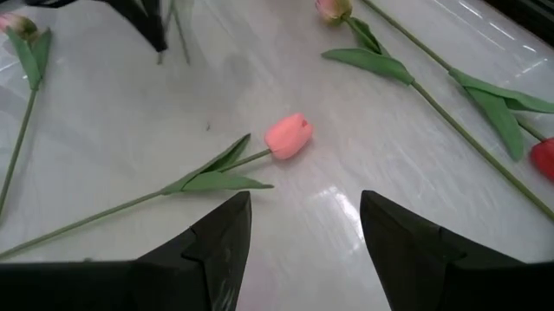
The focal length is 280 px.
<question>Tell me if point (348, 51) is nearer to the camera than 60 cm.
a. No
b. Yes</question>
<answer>b</answer>
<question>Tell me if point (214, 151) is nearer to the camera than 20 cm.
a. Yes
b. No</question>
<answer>b</answer>
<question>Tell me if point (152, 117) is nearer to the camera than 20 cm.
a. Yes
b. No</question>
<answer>b</answer>
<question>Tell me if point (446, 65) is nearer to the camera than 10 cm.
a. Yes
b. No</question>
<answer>b</answer>
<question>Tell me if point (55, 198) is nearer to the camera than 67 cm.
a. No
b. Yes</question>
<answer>b</answer>
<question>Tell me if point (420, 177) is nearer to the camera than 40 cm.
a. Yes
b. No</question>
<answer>a</answer>
